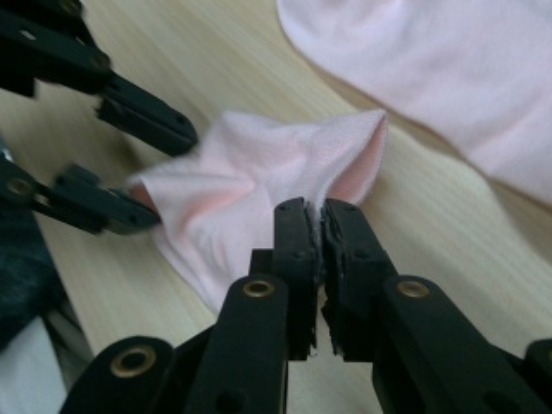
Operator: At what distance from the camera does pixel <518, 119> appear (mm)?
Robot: Estimated at 130 millimetres.
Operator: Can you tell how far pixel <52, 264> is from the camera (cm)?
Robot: Roughly 26.2 centimetres from the viewpoint.
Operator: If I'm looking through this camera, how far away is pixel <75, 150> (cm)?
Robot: That's 20.2 centimetres.
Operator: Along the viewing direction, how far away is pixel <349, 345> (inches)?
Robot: 3.0 inches.
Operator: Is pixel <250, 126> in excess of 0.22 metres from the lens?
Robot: nope
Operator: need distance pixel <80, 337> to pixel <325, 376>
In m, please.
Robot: Somewhere around 0.183 metres.
